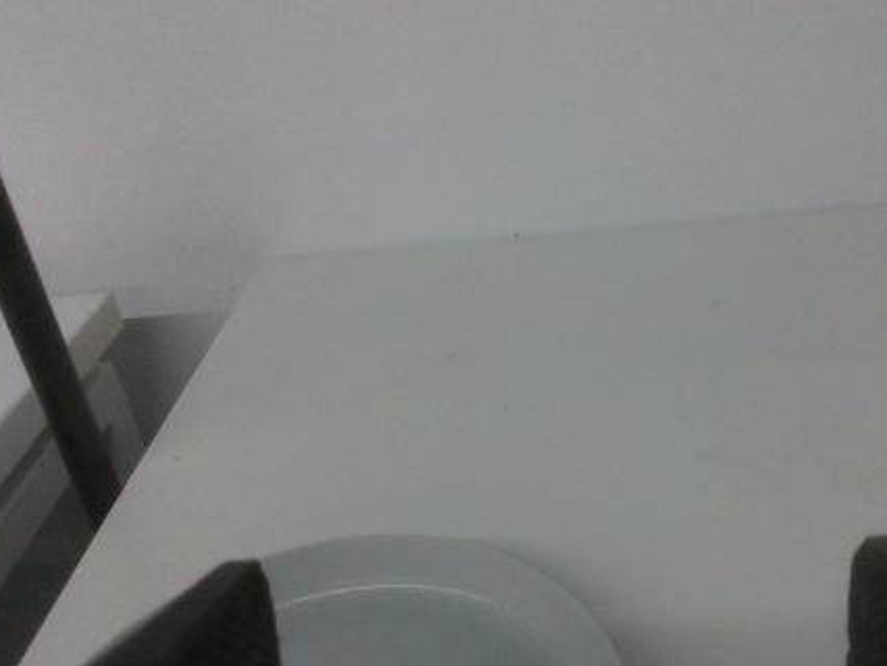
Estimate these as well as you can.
Input: How far must I translate sideways so my jaws align with the thin dark pole at (11, 271)?
a. right by 218 millimetres b. left by 218 millimetres
Output: b
Input: What's the approach distance from the fingertips to the thin dark pole at (11, 271)?
a. 80 millimetres b. 275 millimetres c. 149 millimetres d. 43 millimetres
Output: b
